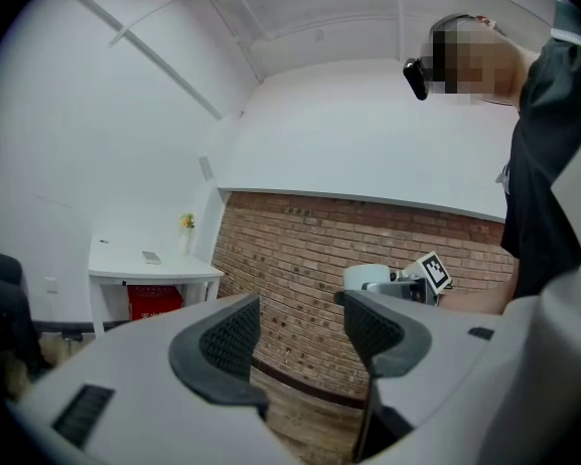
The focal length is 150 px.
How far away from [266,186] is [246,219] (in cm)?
37.1

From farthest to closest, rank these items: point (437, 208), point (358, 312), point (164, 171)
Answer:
point (164, 171) → point (437, 208) → point (358, 312)

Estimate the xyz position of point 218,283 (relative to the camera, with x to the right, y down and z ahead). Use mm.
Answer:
(-519, 365, 1022)

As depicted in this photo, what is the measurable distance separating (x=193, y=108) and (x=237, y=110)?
483mm

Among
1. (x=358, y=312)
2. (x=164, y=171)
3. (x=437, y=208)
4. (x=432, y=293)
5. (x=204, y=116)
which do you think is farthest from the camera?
(x=204, y=116)

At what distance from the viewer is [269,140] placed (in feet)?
3.77

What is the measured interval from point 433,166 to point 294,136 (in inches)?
38.85

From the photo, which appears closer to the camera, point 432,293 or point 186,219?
point 432,293

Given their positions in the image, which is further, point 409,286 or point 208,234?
point 208,234

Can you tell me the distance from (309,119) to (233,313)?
1355mm

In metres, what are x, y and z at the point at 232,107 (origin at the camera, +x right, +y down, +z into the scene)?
(-0.641, -1.304, 1.267)

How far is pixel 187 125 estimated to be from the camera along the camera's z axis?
1.03 m

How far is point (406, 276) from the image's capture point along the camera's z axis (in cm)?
21.6

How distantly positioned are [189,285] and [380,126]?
198.7 cm

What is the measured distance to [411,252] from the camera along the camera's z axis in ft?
2.43

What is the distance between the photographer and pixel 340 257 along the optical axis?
91.3 centimetres

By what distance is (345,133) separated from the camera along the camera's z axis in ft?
2.90

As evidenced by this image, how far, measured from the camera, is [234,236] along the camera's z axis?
130.7 centimetres

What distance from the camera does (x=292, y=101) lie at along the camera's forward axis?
3.765 ft

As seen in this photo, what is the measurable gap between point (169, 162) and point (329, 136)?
4.188 feet

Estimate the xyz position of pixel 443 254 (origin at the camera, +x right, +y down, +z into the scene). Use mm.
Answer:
(899, 144, 651)

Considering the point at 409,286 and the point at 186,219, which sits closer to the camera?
the point at 409,286

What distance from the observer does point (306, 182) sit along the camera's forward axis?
94.1 centimetres
